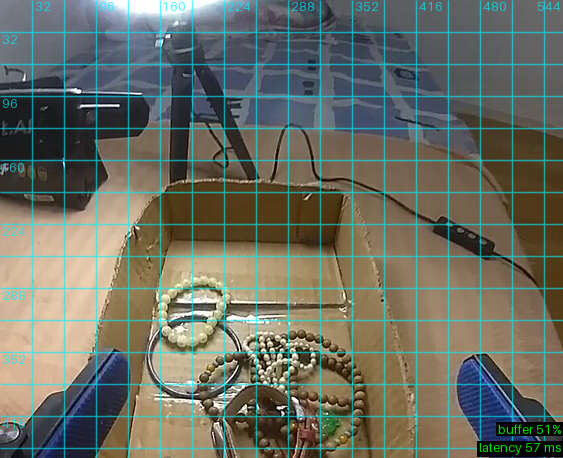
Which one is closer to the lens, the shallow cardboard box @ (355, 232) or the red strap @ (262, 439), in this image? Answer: red strap
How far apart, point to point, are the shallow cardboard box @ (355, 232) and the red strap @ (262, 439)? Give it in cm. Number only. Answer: 17.4
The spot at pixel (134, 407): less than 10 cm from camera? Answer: No.
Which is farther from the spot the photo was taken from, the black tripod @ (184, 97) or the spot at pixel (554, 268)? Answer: spot at pixel (554, 268)
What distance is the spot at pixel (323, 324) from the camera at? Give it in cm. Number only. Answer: 30.2
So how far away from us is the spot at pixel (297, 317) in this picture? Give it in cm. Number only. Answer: 30.6
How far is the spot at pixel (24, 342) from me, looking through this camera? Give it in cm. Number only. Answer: 26.9
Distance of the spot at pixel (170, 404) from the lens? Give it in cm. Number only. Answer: 24.0
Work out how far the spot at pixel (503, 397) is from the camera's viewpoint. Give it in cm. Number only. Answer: 8.2
